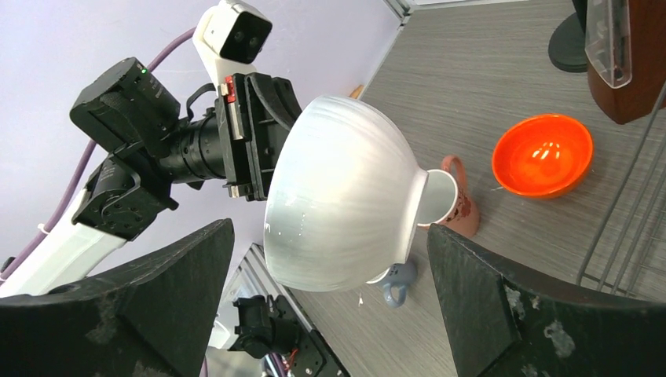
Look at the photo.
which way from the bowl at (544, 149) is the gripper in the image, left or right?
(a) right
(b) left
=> (b)
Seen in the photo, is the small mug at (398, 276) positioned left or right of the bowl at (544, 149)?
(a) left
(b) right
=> (a)
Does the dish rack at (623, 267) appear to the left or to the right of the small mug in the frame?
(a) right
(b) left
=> (a)
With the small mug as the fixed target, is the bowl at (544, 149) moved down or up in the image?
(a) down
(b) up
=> (a)
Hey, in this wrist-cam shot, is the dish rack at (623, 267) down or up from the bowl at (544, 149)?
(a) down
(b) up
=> (a)
